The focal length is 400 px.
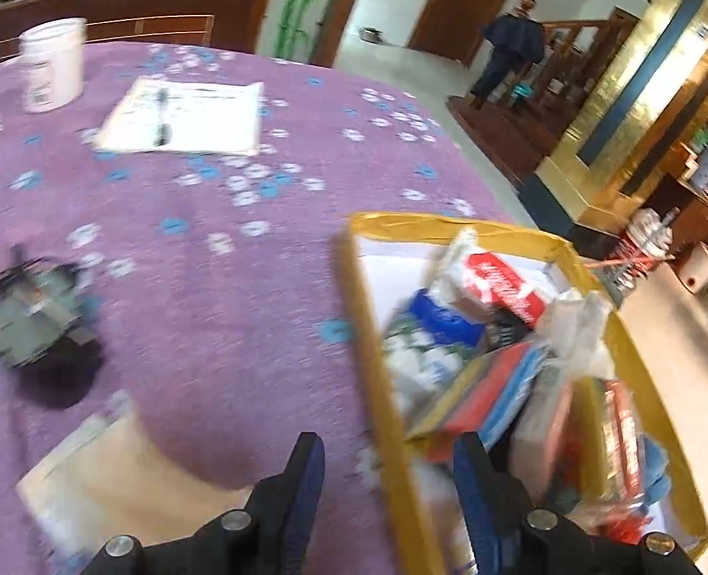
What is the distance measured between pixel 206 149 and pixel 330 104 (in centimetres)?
22.7

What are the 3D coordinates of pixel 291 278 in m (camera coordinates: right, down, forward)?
(-0.045, -0.007, 0.292)

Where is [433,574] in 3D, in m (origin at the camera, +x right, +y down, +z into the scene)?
(0.033, 0.126, 0.142)

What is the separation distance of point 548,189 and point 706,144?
1.059 metres

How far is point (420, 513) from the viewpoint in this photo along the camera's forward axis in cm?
16.1

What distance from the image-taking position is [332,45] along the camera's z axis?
3.657 ft

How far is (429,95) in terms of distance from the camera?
10.256 ft

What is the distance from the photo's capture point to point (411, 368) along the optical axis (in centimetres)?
23.3

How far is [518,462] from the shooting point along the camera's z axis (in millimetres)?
187

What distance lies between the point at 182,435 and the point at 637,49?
2322mm

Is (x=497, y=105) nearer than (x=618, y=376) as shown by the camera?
No

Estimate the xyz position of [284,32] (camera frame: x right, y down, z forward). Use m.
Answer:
(-0.243, -0.848, 1.123)

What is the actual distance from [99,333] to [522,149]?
2.824 m

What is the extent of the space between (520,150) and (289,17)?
1.957 metres

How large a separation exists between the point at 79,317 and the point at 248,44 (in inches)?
44.58

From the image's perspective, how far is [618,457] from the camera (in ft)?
0.615

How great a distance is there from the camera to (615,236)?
2.009 m

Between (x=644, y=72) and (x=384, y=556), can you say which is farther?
(x=644, y=72)

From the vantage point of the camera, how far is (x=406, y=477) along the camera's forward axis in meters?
0.176

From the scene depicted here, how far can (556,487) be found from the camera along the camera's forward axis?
19.8 cm

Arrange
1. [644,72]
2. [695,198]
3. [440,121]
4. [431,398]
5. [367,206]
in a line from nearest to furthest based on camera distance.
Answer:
[431,398]
[367,206]
[644,72]
[695,198]
[440,121]

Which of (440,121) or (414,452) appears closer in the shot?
(414,452)

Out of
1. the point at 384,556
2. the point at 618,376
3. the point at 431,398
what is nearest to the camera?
the point at 384,556
